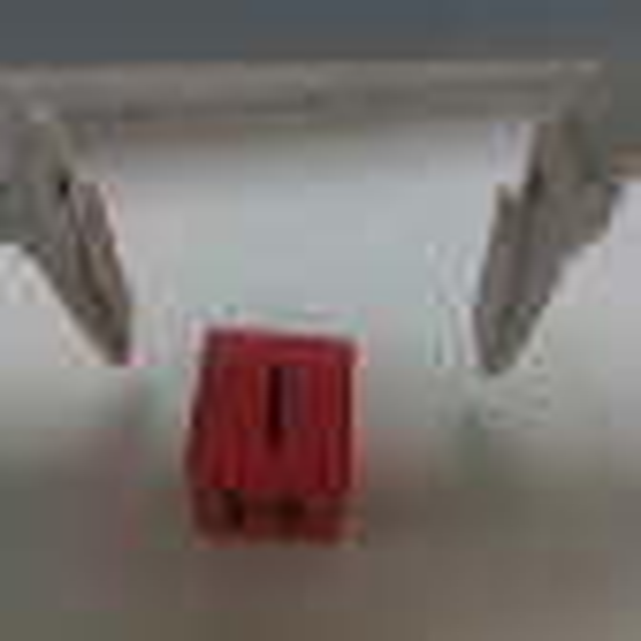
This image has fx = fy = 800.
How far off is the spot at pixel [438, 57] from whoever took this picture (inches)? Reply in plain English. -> The estimated depth of the spot at pixel [438, 57] from the camera is 11.2in.
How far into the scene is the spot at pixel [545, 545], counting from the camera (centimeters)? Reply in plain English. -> The estimated depth of the spot at pixel [545, 545] from the camera is 20.3cm.
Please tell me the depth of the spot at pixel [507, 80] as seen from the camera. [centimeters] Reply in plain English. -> The camera is separated from the spot at pixel [507, 80] by 29.4cm.
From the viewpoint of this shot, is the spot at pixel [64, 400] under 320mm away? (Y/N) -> Y
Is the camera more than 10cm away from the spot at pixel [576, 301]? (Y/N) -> Y
